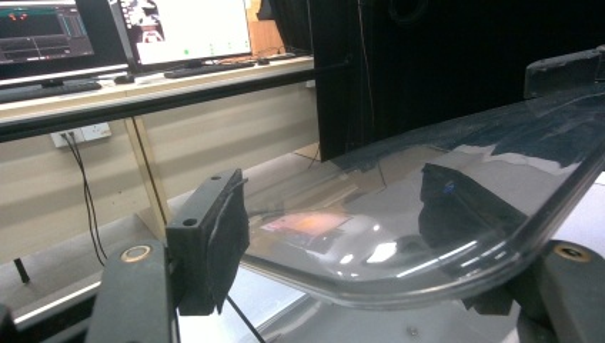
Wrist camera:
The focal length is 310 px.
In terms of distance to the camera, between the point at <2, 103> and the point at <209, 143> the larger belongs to the point at <209, 143>.
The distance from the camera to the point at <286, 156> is 2.24 m.
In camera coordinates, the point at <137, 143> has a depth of 1.23 m.
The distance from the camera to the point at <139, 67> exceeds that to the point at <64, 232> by 0.30 m.
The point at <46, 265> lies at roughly 1.41 m from the camera.
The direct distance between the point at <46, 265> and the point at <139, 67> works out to 1.00 m.
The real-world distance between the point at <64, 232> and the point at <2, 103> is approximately 0.49 m.
